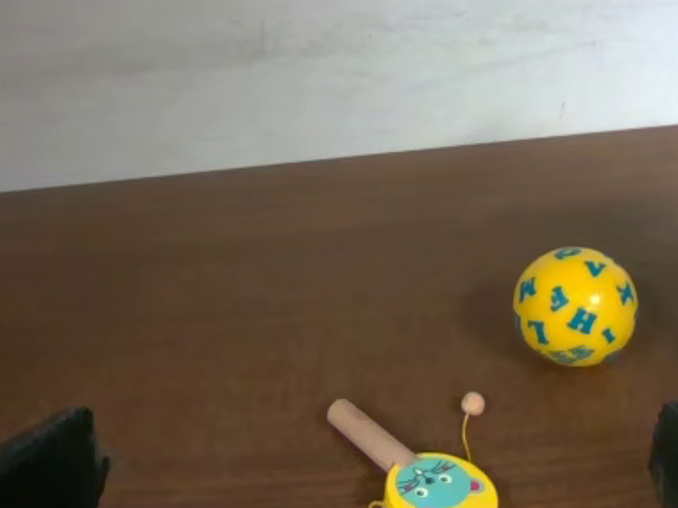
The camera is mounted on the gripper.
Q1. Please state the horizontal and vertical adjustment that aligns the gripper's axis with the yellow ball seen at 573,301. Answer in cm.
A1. Right 9.8 centimetres, down 9.3 centimetres.

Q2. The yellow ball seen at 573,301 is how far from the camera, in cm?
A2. Around 29.8 centimetres.

